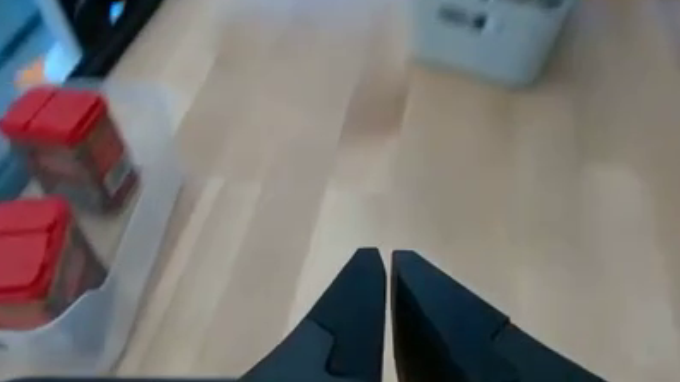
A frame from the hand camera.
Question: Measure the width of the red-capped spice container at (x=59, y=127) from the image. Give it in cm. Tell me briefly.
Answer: The red-capped spice container at (x=59, y=127) is roughly 10.0 centimetres across.

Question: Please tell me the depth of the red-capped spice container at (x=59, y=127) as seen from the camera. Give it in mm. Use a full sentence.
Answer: Measured from the camera, the red-capped spice container at (x=59, y=127) is 360 millimetres away.

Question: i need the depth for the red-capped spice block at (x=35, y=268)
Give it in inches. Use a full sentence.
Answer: Along the camera's viewing axis, the red-capped spice block at (x=35, y=268) is 11.3 inches out.

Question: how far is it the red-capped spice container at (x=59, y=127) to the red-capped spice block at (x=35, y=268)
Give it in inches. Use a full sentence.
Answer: In the real scene, the red-capped spice container at (x=59, y=127) and the red-capped spice block at (x=35, y=268) are separated by 4.3 inches, point to point.

